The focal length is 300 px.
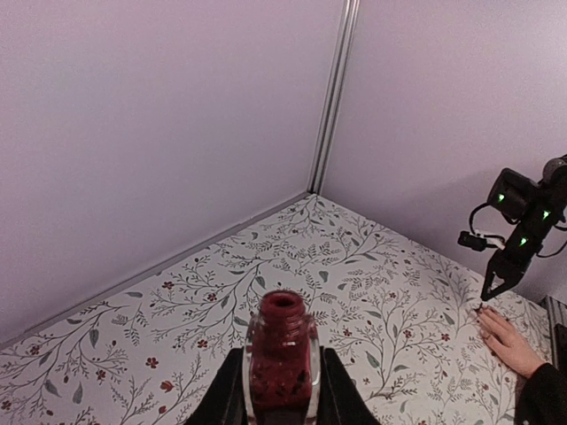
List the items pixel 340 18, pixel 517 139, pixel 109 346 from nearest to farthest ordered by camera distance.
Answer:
pixel 109 346, pixel 517 139, pixel 340 18

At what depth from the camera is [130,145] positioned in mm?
383

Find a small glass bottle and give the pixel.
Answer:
[282, 359]

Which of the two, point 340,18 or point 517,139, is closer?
point 517,139

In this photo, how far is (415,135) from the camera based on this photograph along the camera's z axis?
666 millimetres

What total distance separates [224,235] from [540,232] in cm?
57.7

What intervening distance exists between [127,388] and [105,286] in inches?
7.79

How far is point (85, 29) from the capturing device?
0.843ft

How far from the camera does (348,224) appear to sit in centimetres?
71.0

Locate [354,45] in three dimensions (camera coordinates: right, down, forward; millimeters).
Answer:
(189, -415, 677)

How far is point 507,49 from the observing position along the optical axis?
1.523 feet

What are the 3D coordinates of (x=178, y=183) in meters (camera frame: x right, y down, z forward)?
(-0.171, -0.042, 0.485)

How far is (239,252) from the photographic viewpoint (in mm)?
558

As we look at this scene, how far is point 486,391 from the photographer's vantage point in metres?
0.330

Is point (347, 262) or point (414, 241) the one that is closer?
point (347, 262)

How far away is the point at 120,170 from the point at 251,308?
28.1 cm

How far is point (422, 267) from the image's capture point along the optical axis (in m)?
0.596

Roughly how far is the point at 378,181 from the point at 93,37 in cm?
69.7
